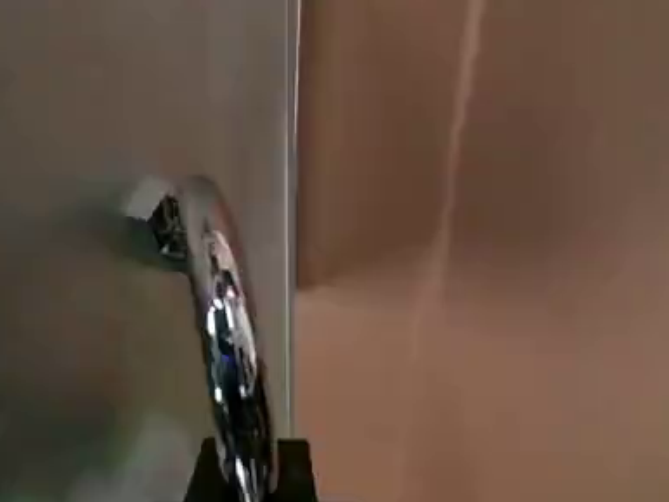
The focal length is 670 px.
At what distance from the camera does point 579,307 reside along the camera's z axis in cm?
34.4

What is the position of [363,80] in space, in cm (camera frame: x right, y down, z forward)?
(1.3, -8.0, 31.5)

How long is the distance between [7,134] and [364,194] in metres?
0.222

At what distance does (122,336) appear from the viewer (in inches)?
7.16

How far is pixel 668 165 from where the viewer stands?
0.293 metres

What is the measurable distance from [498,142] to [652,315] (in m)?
0.116

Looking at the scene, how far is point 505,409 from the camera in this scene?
1.295 ft

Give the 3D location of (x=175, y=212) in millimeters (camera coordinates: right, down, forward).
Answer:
(-36, -9, 149)

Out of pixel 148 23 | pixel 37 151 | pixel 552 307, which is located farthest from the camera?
pixel 552 307

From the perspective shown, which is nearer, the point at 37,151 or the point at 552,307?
the point at 37,151

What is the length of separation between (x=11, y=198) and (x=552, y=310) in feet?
0.912

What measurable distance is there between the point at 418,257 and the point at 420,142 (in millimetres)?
65

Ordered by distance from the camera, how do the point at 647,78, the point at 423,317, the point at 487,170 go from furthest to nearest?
the point at 423,317 → the point at 487,170 → the point at 647,78

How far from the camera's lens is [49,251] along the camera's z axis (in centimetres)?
15.6

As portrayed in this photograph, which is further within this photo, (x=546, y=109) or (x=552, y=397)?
(x=552, y=397)

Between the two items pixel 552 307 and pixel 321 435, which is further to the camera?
pixel 321 435

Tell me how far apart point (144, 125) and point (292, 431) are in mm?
290

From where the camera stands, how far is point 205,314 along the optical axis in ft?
0.431

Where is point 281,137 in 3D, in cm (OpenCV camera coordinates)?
(-2.5, -5.3, 31.2)

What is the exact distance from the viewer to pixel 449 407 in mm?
408

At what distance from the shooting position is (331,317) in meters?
0.399

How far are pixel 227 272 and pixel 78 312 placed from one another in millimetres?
57

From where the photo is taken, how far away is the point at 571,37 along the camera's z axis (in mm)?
278
